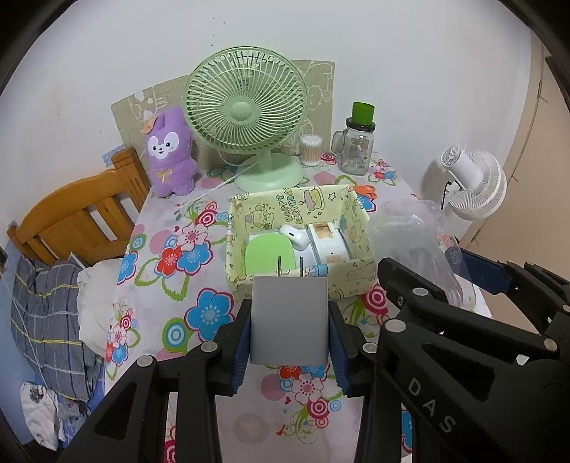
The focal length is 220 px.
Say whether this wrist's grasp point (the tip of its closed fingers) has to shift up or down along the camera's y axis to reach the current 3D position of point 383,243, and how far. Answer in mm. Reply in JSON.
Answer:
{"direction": "up", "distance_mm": 39}

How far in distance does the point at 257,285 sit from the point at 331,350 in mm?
47

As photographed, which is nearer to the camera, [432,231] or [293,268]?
[432,231]

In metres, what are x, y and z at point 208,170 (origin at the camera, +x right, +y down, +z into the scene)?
(-0.230, -0.229, 0.576)

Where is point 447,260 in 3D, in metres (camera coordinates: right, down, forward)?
(0.113, 0.008, 0.124)

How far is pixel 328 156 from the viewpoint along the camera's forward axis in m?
0.597

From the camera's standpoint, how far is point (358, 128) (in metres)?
0.429

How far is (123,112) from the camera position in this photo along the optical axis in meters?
0.371

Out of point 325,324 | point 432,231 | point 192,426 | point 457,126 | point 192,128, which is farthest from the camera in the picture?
point 457,126

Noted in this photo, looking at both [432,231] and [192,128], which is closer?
[432,231]

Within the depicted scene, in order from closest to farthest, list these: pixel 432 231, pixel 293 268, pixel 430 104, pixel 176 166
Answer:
pixel 432 231 → pixel 293 268 → pixel 176 166 → pixel 430 104

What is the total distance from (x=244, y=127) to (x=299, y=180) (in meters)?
0.216

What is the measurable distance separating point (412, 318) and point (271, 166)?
1.664 feet

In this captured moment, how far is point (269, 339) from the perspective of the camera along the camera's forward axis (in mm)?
96

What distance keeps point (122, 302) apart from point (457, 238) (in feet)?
5.801

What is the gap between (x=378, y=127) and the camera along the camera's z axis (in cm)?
57.3

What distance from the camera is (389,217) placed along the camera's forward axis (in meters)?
0.144

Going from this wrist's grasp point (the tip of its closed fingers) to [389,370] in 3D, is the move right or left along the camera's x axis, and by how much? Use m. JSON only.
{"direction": "right", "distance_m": 0.033}

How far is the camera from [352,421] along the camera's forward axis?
210 millimetres

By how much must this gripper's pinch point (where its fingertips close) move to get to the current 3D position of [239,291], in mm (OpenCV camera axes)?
(-56, 15, 119)

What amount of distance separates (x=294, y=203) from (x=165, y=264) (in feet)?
0.885

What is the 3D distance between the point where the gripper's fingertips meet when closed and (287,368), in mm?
182

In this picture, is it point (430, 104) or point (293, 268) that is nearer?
point (293, 268)

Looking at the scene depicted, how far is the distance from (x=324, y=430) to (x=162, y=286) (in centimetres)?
34.7

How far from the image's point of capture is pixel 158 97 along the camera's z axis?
0.381 m

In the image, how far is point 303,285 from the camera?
106 millimetres

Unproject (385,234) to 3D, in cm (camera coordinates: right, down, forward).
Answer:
(6.6, -1.0, 13.8)
